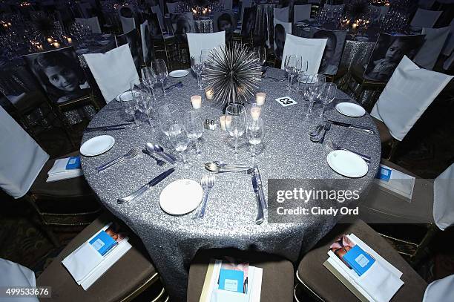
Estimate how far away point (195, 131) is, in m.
1.199
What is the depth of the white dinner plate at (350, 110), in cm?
150.3
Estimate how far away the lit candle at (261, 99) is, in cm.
158.6
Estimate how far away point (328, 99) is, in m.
1.446
